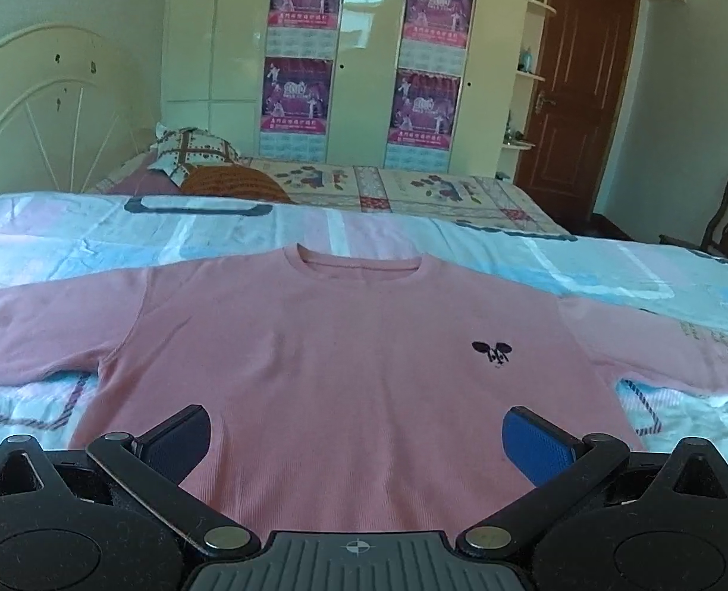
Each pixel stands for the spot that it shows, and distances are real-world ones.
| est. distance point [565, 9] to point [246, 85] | 8 ft |
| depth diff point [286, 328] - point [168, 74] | -6 ft |
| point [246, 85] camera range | 8 ft |
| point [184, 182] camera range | 5 ft |
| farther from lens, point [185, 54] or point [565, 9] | point [565, 9] |
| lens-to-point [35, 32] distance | 3 ft |
